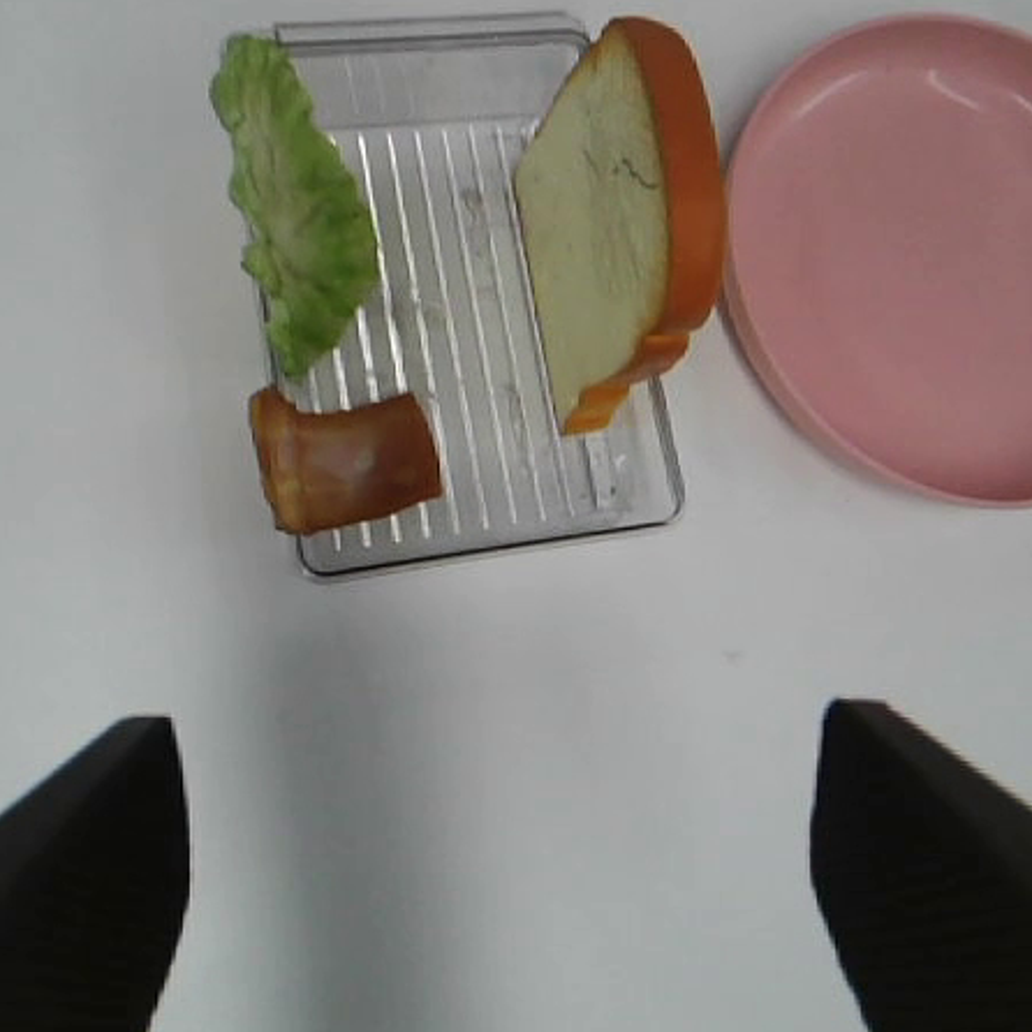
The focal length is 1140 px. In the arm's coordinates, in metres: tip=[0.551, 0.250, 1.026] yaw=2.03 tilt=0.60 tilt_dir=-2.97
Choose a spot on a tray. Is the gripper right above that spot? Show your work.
Tray: pixel (433, 105)
Where the gripper would land: (316, 750)
Offset right in the image ≈ 0.035 m
Offset up in the image ≈ 0.246 m
Image right, in the arm's axes = (cos(yaw), sin(yaw)) = (cos(2.03), sin(2.03)) = (-0.443, 0.896)
Image up, in the arm's axes = (-sin(yaw), cos(yaw)) = (-0.896, -0.443)
Move = offset right × image right + offset up × image up = 0.035 × (-0.443, 0.896) + 0.246 × (-0.896, -0.443) = (-0.236, -0.078) m
Goal = tip + move = (0.551, 0.250) + (-0.236, -0.078) = (0.315, 0.172) m
Length of the move = √((-0.236)² + (-0.078)²) = 0.249 m
Lined up (within 0.02 m)? 0.249 ≥ 0.02, so no
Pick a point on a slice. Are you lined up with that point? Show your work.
Slice: pixel (618, 181)
Where the gripper would land: (316, 750)
Offset right in the image ≈ 0.077 m
Offset up in the image ≈ 0.171 m
Image right, in the arm's axes = (cos(yaw), sin(yaw)) = (cos(2.03), sin(2.03)) = (-0.443, 0.896)
Image up, in the arm's axes = (-sin(yaw), cos(yaw)) = (-0.896, -0.443)
Move = offset right × image right + offset up × image up = 0.077 × (-0.443, 0.896) + 0.171 × (-0.896, -0.443) = (-0.187, -0.007) m
Goal = tip + move = (0.551, 0.250) + (-0.187, -0.007) = (0.364, 0.243) m
Length of the move = √((-0.187)² + (-0.007)²) = 0.187 m
Lined up (within 0.02 m)? 0.187 ≥ 0.02, so no
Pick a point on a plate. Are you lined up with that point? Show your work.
Plate: pixel (968, 283)
Where the gripper would land: (316, 750)
Offset right in the image ≈ 0.263 m
Offset up in the image ≈ 0.194 m
Image right, in the arm's axes = (cos(yaw), sin(yaw)) = (cos(2.03), sin(2.03)) = (-0.443, 0.896)
Image up, in the arm's axes = (-sin(yaw), cos(yaw)) = (-0.896, -0.443)
Move = offset right × image right + offset up × image up = 0.263 × (-0.443, 0.896) + 0.194 × (-0.896, -0.443) = (-0.290, 0.150) m
Goal = tip + move = (0.551, 0.250) + (-0.290, 0.150) = (0.261, 0.400) m
Length of the move = √((-0.290)² + 0.150²) = 0.326 m
Lined up (within 0.02 m)? 0.326 ≥ 0.02, so no
